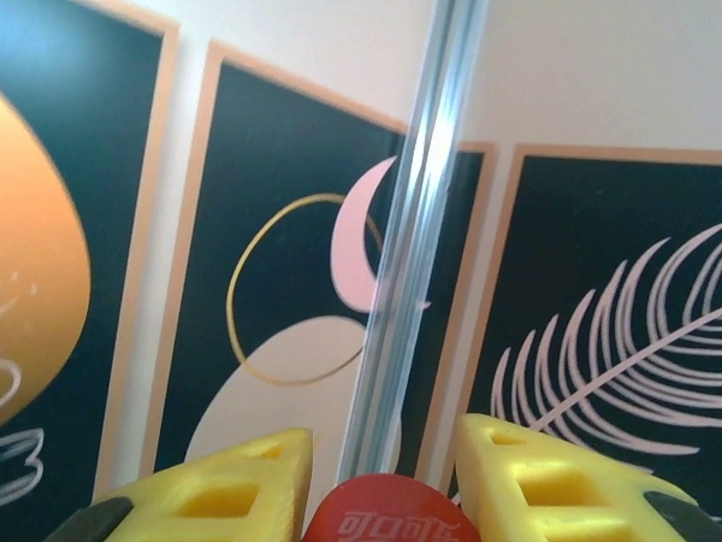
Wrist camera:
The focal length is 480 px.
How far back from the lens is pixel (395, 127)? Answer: 478 millimeters
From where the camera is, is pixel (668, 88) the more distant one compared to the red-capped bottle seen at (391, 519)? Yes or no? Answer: Yes
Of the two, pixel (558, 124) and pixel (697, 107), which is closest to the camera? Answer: Pixel (697, 107)
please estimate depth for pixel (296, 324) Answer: 448 millimeters
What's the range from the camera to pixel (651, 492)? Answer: 61 millimeters
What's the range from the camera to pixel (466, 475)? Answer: 79 millimeters
